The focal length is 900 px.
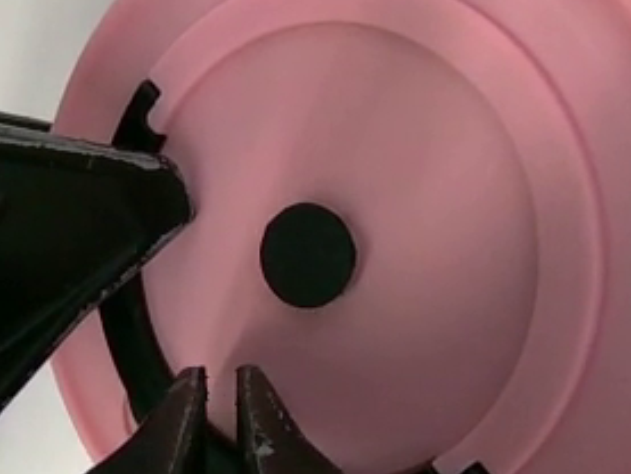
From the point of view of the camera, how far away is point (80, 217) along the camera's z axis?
137mm

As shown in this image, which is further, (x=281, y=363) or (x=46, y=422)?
(x=46, y=422)

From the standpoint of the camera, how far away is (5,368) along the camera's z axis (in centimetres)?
12.9

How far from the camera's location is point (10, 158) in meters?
0.13

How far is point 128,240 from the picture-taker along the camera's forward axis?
14.4 centimetres

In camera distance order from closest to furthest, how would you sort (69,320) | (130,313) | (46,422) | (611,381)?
(611,381) < (69,320) < (130,313) < (46,422)

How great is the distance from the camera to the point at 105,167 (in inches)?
5.46

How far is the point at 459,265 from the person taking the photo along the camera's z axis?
0.418 ft

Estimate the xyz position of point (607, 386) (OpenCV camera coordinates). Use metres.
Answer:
(0.038, 0.019, 0.118)

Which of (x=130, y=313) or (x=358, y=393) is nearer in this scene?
(x=358, y=393)

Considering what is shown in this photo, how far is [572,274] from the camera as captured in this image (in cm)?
11.9

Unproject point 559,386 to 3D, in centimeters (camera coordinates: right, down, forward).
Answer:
(3.2, 2.0, 12.0)

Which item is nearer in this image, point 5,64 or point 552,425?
point 552,425

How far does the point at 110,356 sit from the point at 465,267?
0.232 ft

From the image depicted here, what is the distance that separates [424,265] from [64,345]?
7.4 cm

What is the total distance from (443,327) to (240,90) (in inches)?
2.04

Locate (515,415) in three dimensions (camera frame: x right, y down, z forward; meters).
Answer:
(0.027, 0.024, 0.123)

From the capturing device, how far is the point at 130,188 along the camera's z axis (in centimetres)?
14.3

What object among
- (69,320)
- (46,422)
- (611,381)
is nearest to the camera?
(611,381)

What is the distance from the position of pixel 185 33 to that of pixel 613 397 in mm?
89

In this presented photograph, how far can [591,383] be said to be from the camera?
4.69 inches

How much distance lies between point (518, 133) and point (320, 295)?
38 mm

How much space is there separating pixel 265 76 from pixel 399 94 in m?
0.03
